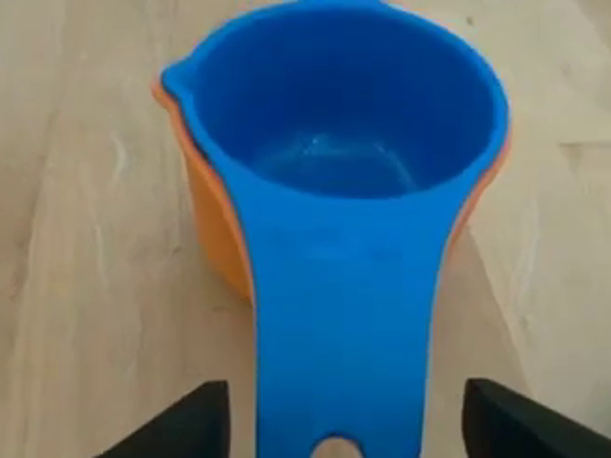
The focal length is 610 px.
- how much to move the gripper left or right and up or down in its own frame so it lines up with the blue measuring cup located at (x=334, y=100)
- 0.4 cm right, 4.8 cm up
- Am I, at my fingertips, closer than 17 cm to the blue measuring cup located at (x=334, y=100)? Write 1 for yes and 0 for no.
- 1
